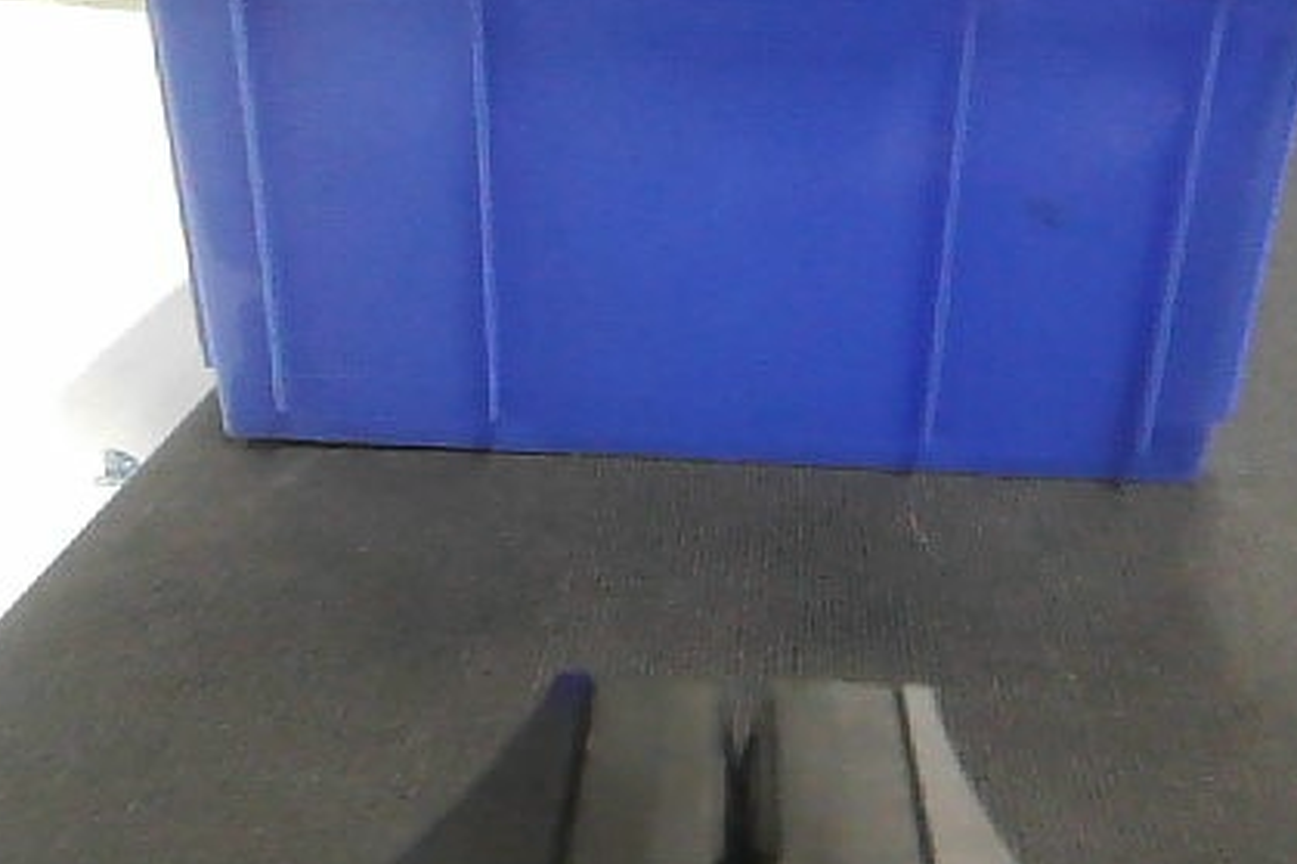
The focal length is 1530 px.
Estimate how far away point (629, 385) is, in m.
0.470
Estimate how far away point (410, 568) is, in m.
0.418
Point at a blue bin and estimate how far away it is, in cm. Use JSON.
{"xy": [710, 187], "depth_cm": 43.9}
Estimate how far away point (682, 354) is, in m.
0.464
